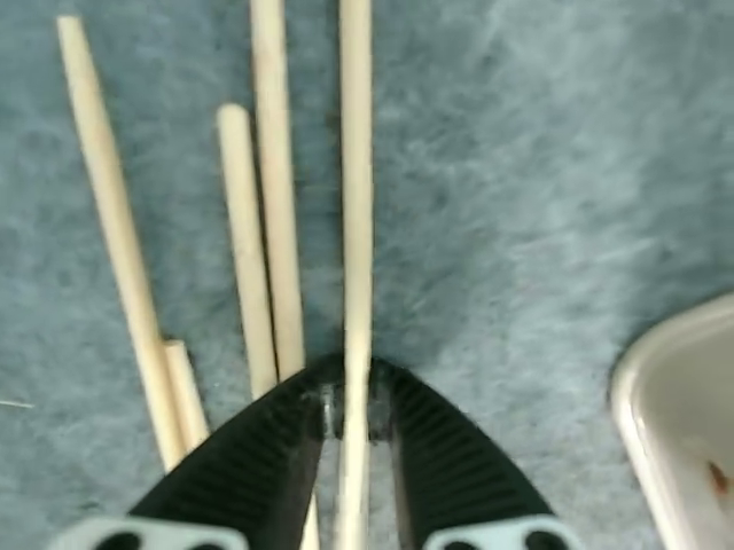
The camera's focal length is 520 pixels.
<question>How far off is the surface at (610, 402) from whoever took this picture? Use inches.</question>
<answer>4.6 inches</answer>
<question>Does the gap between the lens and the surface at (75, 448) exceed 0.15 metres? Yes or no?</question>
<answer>no</answer>
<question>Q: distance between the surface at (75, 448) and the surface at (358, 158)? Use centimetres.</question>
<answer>9.2 centimetres</answer>
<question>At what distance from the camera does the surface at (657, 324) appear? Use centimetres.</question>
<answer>11.3 centimetres</answer>
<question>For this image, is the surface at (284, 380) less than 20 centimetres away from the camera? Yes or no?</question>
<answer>yes</answer>
